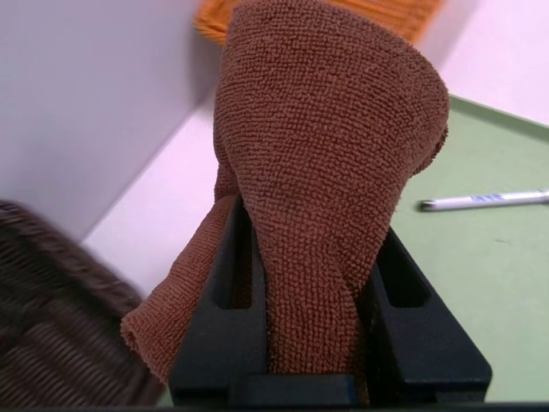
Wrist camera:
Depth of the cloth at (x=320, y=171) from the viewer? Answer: ~0.085 m
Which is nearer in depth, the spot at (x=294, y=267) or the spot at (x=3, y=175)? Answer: The spot at (x=294, y=267)
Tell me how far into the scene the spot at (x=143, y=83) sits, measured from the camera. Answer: ~0.336 m
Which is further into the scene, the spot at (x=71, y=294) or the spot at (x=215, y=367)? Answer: The spot at (x=71, y=294)
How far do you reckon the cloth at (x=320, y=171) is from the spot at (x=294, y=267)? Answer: ~0.023 m
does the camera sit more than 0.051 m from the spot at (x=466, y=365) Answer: Yes
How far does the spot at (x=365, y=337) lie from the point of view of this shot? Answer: ~0.085 m
